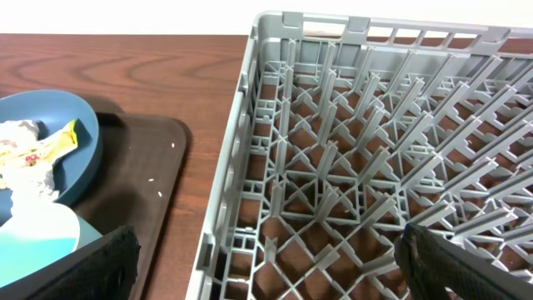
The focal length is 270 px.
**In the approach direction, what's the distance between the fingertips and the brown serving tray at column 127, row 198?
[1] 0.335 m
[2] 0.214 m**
2

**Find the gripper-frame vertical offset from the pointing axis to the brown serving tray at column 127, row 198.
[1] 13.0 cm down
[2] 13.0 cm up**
1

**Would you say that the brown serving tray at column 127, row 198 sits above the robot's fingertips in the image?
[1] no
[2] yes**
2

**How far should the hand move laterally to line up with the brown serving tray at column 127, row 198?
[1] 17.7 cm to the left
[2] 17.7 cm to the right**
1

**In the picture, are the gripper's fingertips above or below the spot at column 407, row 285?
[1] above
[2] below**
1

